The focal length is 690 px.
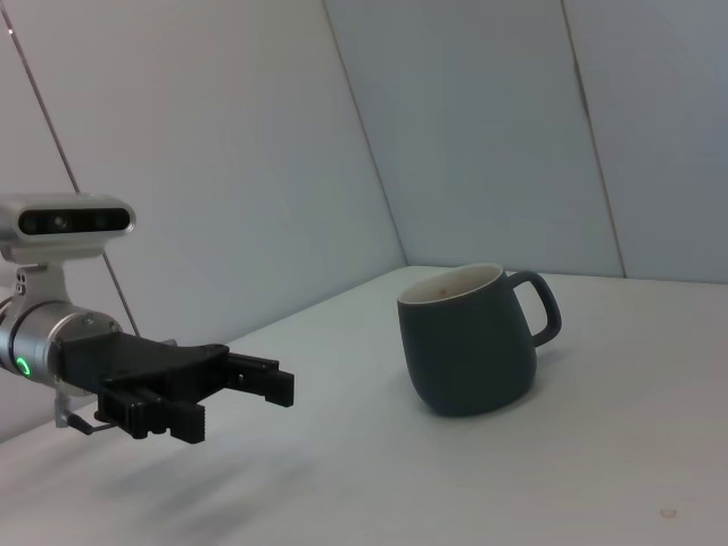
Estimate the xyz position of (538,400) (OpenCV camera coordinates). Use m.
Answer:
(0.113, 0.086, 0.468)

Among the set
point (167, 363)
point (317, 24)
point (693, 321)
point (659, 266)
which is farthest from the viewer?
point (317, 24)

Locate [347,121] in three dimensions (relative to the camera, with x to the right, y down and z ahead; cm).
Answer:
(-3.3, -20.9, 93.9)

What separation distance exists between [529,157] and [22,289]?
0.475 metres

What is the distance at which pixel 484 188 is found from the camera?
779 mm

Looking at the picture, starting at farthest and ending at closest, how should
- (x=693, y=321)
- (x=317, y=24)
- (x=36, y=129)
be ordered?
1. (x=317, y=24)
2. (x=36, y=129)
3. (x=693, y=321)

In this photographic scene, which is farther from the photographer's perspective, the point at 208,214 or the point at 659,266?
the point at 208,214

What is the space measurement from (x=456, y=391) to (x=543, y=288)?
0.420 ft

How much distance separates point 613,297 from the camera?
616 millimetres

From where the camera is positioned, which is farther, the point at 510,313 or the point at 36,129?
the point at 36,129

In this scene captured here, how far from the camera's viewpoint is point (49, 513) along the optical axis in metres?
0.534

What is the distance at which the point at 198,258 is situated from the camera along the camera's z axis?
857 mm

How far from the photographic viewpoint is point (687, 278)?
594 mm

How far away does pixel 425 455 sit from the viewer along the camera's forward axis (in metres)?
0.442

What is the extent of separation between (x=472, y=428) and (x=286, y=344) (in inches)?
14.45

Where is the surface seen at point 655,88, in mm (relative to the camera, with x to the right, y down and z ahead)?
(225, -148, 552)

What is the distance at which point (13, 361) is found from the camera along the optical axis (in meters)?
0.467

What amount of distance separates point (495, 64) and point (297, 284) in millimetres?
392

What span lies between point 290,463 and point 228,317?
41.8cm

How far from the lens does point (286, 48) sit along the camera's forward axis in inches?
35.05

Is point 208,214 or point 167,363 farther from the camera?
point 208,214

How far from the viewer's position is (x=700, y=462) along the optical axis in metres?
0.354

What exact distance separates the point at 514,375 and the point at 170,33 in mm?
599
